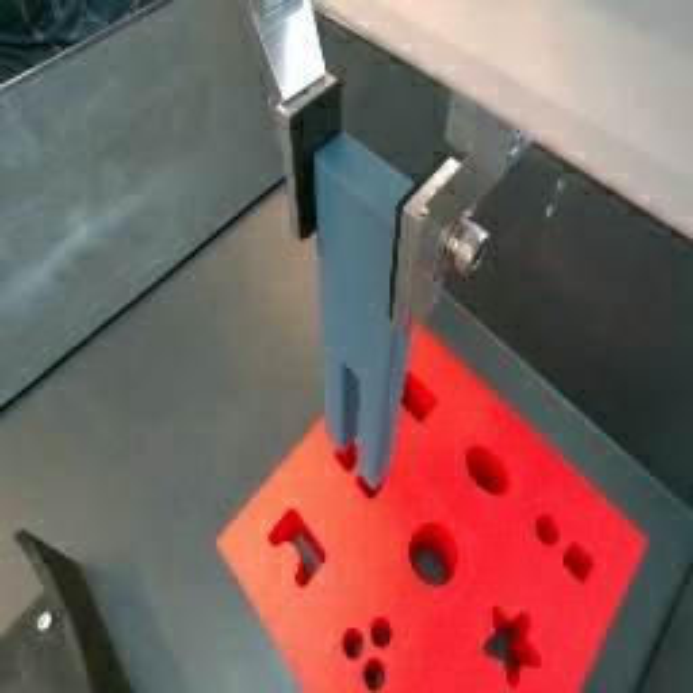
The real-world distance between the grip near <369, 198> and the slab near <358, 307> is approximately 1.5 in.
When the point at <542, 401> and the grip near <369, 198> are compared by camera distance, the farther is the point at <542, 401>.
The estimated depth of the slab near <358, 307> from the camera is 6.2 in.
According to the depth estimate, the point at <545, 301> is 15.6 in from the camera.
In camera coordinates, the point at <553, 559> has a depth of 12.1 in.
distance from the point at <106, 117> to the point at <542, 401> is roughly 21.0 in
